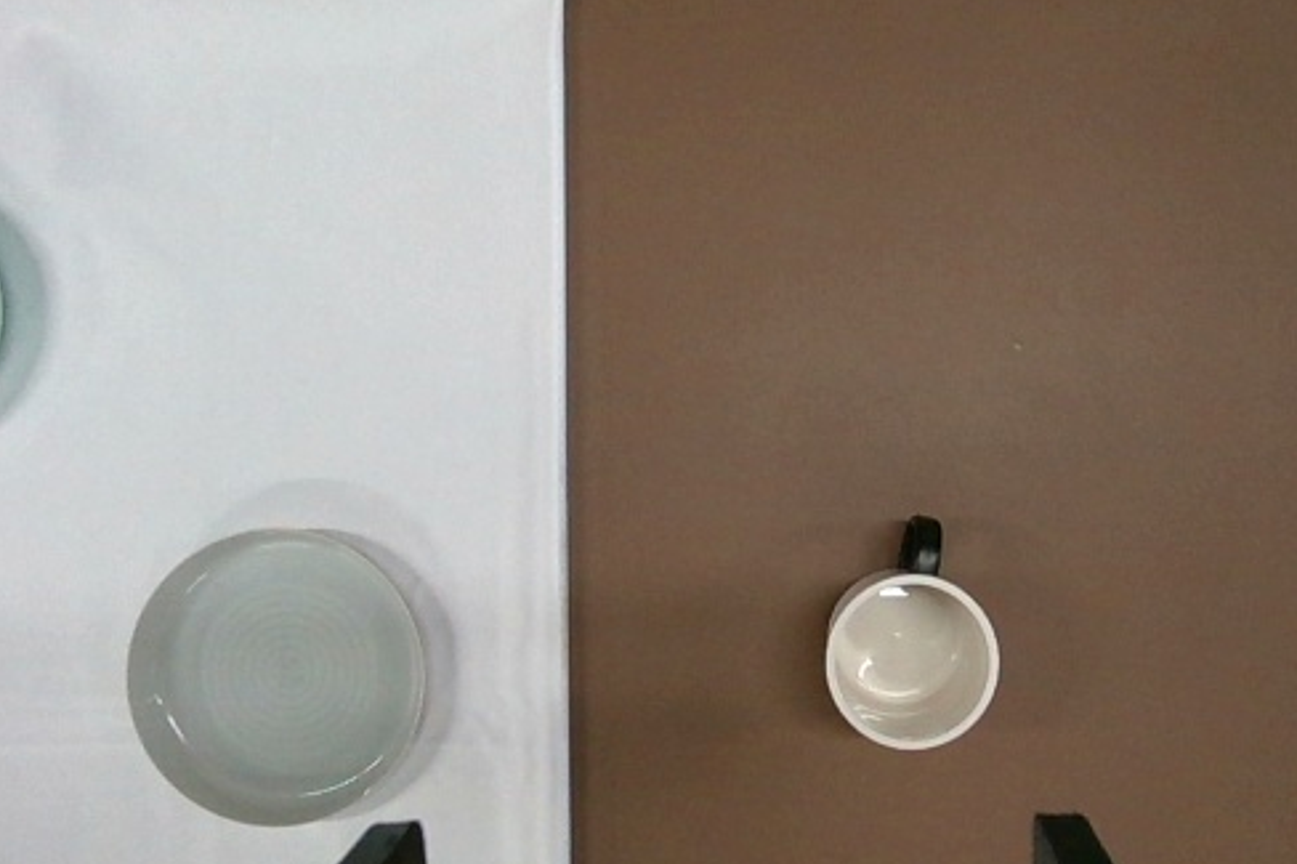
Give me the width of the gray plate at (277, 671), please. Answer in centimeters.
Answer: ~18.7 cm
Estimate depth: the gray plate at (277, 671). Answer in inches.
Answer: ~25.5 in
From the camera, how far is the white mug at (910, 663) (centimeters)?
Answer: ~64.4 cm
